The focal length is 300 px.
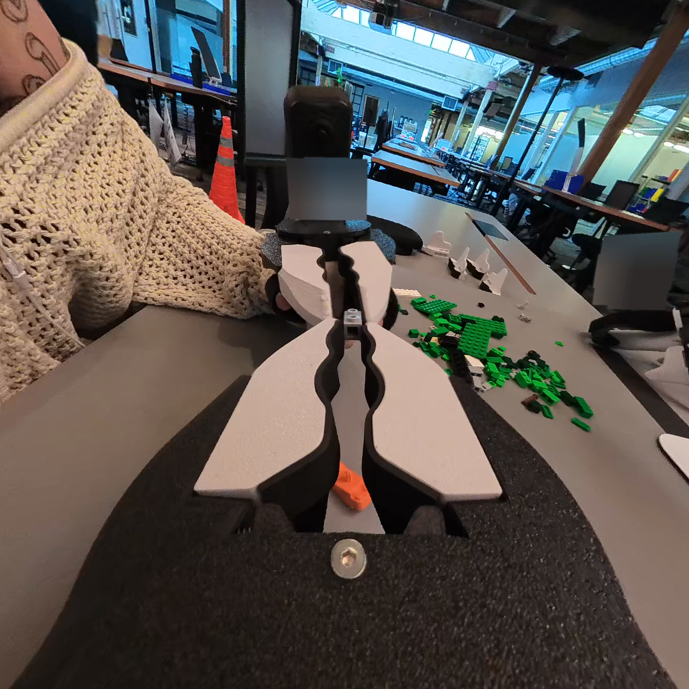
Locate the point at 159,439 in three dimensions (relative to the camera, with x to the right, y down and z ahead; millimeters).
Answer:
(-119, 61, 199)

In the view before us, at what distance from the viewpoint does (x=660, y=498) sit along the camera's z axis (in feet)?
0.83

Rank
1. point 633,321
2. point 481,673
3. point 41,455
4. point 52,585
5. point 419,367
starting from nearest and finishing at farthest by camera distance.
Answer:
1. point 481,673
2. point 419,367
3. point 52,585
4. point 41,455
5. point 633,321

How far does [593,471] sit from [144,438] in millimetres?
355

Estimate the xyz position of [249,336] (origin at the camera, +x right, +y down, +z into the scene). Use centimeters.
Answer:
(-9.3, -0.8, 30.3)

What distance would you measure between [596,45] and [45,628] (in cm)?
796.9

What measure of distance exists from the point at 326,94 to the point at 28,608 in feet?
0.99

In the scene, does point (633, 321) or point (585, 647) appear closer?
point (585, 647)

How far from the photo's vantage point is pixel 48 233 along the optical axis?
20.1 centimetres

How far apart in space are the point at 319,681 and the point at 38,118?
31.4cm

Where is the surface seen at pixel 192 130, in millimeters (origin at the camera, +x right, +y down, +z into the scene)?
(-2023, -2855, 4169)

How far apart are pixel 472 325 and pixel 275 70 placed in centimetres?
65.7

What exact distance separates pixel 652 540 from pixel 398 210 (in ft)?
3.56

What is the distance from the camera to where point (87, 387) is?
0.22 metres

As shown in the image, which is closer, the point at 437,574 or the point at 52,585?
the point at 437,574

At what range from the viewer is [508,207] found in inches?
188.60

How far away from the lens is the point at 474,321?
0.41 metres

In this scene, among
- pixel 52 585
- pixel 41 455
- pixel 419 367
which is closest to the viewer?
pixel 419 367

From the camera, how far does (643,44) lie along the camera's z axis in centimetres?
377.3

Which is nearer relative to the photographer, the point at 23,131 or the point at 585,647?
the point at 585,647

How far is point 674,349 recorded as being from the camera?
1.298ft

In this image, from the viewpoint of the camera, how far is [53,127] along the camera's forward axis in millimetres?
209

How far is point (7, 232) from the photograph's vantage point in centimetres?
18.3
